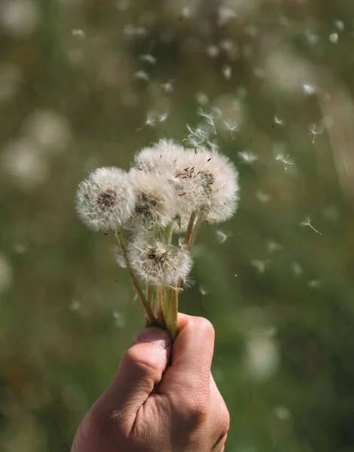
Grasp planning: width of the dandelion bouquet at (159,216)? Give it in cm.
7.6 centimetres
What is the Euclidean distance between the dandelion bouquet at (159,216) and the dandelion stem at (135,281)? Give it in cm.
3.5 centimetres
